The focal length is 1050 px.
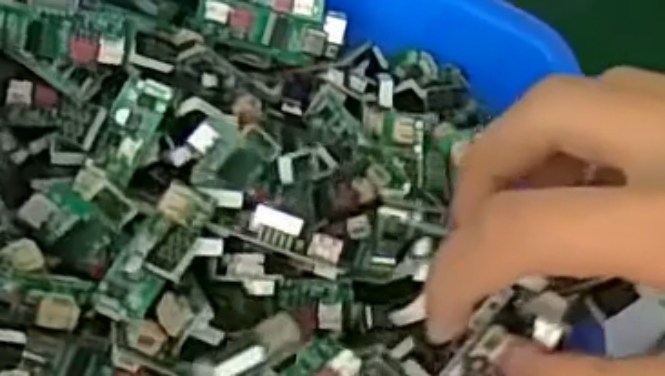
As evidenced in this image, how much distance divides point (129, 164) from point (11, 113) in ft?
0.113

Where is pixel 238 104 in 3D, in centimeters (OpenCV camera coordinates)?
(-2.8, -2.6, 32.9)

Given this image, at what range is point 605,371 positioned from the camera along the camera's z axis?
24.2cm

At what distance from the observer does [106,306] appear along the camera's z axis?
274mm

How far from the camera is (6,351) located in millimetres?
261

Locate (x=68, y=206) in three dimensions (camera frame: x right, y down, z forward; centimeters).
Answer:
(-6.7, 0.4, 28.2)

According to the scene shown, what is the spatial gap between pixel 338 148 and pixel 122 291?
0.090 metres

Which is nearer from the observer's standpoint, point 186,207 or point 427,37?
point 186,207

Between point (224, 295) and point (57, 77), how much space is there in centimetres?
7.7

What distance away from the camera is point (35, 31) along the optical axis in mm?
291

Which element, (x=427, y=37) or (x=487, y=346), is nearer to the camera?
(x=487, y=346)

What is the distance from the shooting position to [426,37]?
1.193ft

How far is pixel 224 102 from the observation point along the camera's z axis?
32.7cm

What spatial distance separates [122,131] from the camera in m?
0.301

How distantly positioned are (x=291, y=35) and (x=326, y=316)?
94 millimetres

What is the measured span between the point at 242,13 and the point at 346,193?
0.064 meters

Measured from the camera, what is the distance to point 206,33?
329 mm

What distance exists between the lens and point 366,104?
0.343 metres

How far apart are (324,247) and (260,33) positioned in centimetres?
8.2

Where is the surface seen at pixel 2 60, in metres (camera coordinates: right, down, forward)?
(-0.089, -0.035, 0.301)
